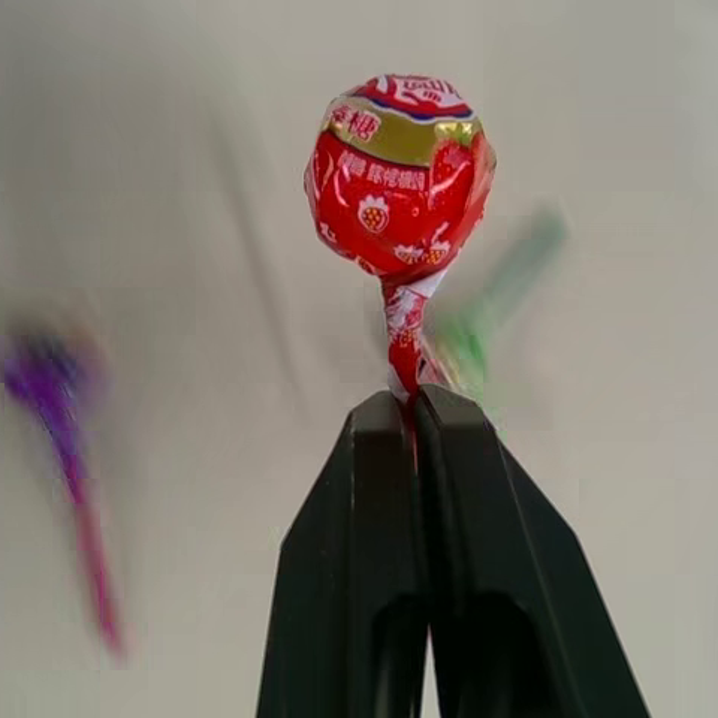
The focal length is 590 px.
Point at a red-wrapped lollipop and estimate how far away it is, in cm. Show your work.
Pixel: (398, 174)
Endpoints: (311, 211), (461, 247)
Size in pixels = sqrt((461 - 311)^2 + (247 - 211)^2) = 154 px
Real size: about 2.3 cm
Depth = focal length * real size / size in pixels = 590 * 2.3 / 154 = 8.8 cm
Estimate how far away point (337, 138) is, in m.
0.086
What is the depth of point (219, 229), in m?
0.181
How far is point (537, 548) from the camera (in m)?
0.064
